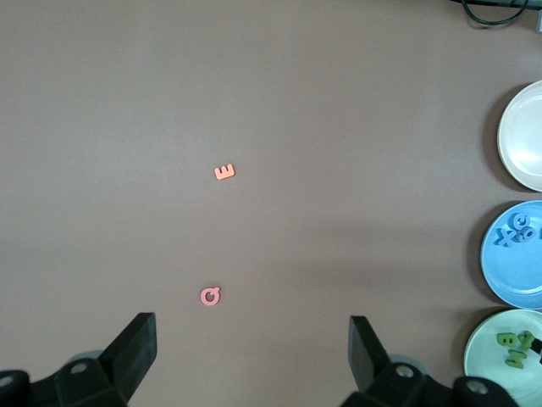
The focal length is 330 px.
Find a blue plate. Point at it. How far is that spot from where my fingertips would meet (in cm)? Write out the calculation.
Where the fingertips would meet: at (253, 331), depth ≈ 16.4 cm
Blue plate: at (512, 241), depth ≈ 59.7 cm
Ahead = object depth - fingertip depth = 59.7 - 16.4 = 43.3 cm
Right of the fingertips ≈ 45.0 cm
Down from the fingertips ≈ 0.0 cm
Straight-line distance = √(ahead² + right² + down²) = √(43.3² + 45.0² + 0.0²) = 62.4 cm
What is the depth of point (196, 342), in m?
0.603
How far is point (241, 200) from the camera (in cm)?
59.0
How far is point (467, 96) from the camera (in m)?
0.588
